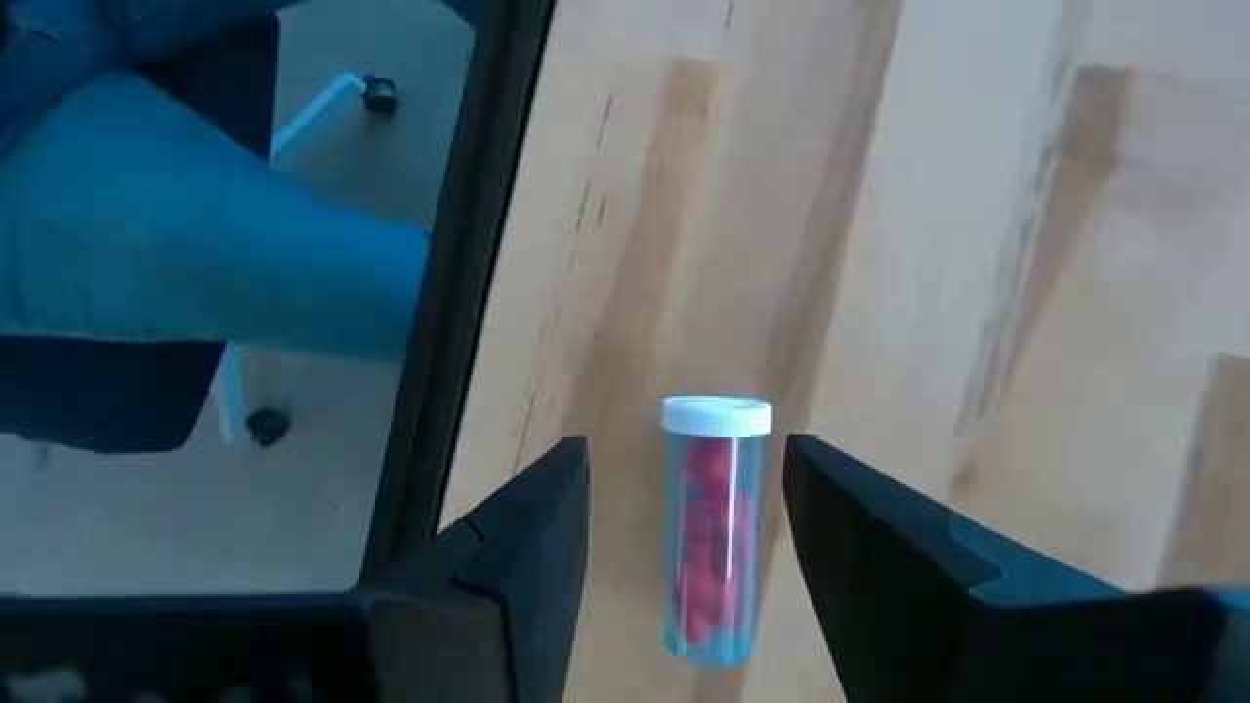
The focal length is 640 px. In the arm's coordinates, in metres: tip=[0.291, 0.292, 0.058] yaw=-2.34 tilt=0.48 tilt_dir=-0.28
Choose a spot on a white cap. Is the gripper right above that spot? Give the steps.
White cap: pixel (717, 416)
Going straight down, the gripper lands at: (717, 443)
Error right in the image ≈ -0.001 m
Error up in the image ≈ 0.006 m
Image right, in the arm's axes = (cos(yaw), sin(yaw)) = (cos(-2.34), sin(-2.34)) = (-0.696, -0.718)
Image up, in the arm's axes = (-sin(yaw), cos(yaw)) = (0.718, -0.696)
Move = error right · image right + error up · image up = -0.001 · (-0.696, -0.718) + 0.006 · (0.718, -0.696) = (0.005, -0.003) m
Target = tip + move = (0.291, 0.292) + (0.005, -0.003) = (0.296, 0.289) m
Length of the move = √(0.005² + (-0.003)²) = 0.006 m
Lined up (within 0.02 m)? 0.006 < 0.02, so yes
